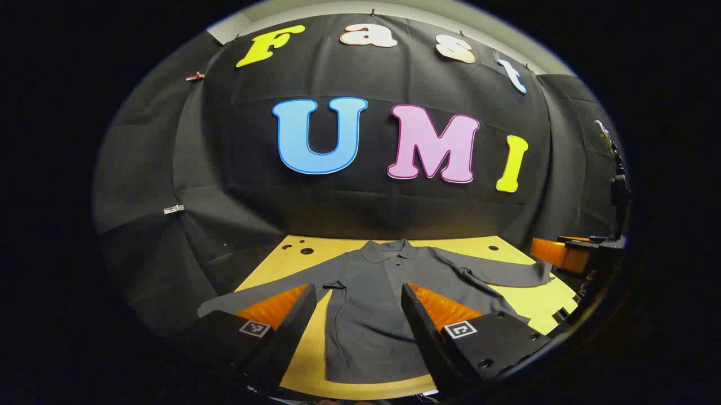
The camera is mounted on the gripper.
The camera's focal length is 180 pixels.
Q1. The surface at (335,139) and the surface at (441,282): distance?
A1. Best guess: 0.604 m.

Q2. Not the pixel distance, the real one: how far is the surface at (299,262) from the surface at (339,158)?
A2. Roughly 0.425 m.

Q3. At which pixel can you see a grey long-sleeved garment, and how far away, in m? Not visible? Then just say "can't see it".
A3. (372,304), 0.373 m

